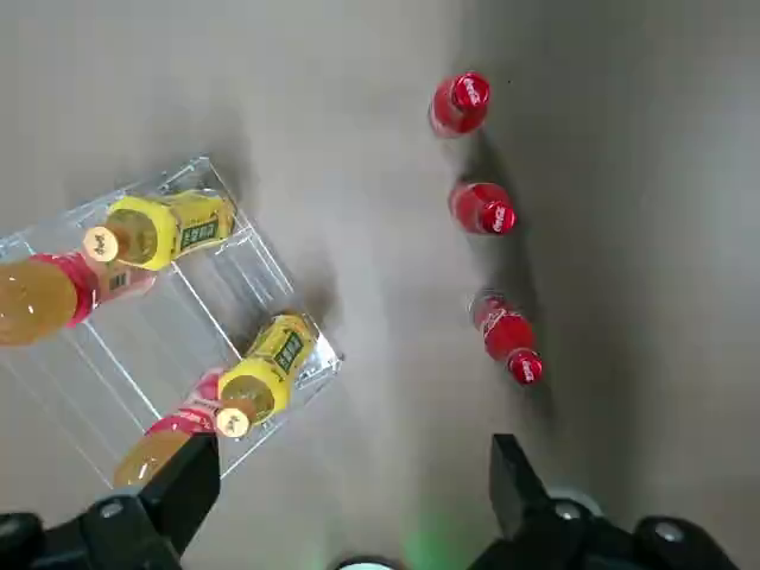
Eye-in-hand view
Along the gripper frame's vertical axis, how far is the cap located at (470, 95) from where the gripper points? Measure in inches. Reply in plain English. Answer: The gripper should go 7.2 inches up.
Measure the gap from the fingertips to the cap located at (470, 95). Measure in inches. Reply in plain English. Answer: It's 12.4 inches.
